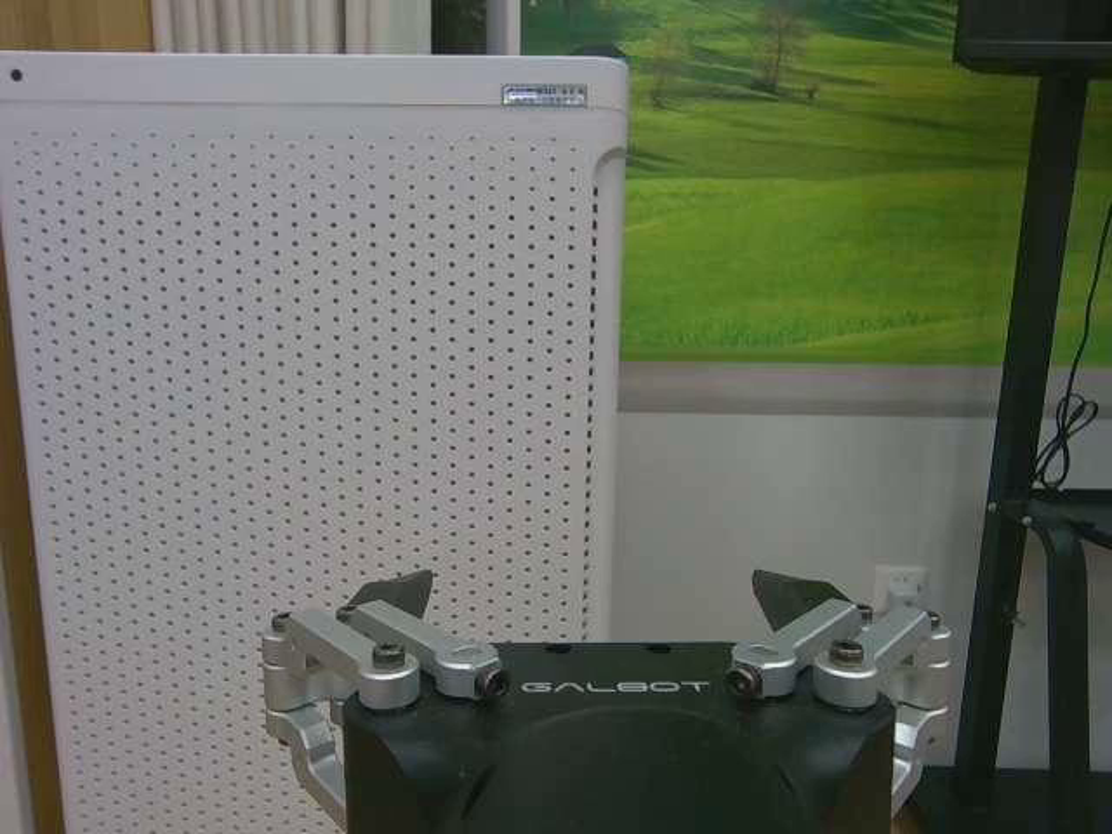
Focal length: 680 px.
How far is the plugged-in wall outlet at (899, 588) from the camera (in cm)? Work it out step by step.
Actual size ≈ 8.5 cm
Opposite edges: (874, 588), (925, 588)
Size in the image = 925 - 874 = 51 px
Depth = focal length · actual size / size in the image = 680 · 8.5 / 51 = 113.3 cm
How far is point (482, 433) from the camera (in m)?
0.611
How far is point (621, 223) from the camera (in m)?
0.592
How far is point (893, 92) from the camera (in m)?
1.034
